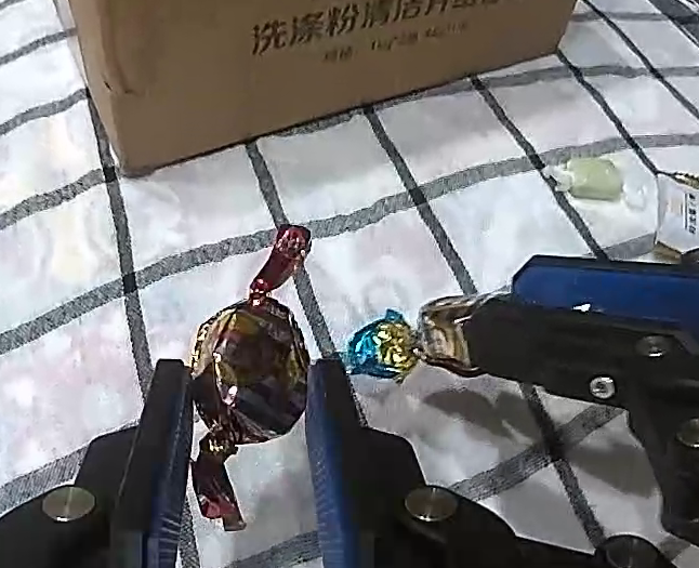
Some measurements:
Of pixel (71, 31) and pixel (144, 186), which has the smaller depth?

Pixel (144, 186).

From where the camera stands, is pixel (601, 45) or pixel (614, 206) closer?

Pixel (614, 206).

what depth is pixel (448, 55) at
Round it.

28 cm.

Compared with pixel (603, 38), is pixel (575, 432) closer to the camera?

Yes.

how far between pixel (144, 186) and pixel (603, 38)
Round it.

27 cm.

